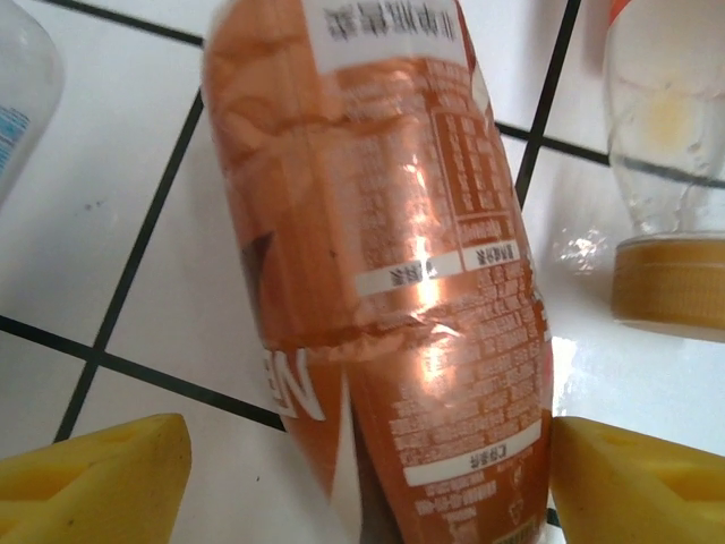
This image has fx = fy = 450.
### how far ahead along the gripper direction is the bottle at (31, 67)
(in cm) Format: JSON
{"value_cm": 7.2}

### Which way should you move, and how far in each direction, so you point directly at the bottle at (31, 67) in cm? Format: JSON Use signs: + is right and down.
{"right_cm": -9.7, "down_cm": -6.9}

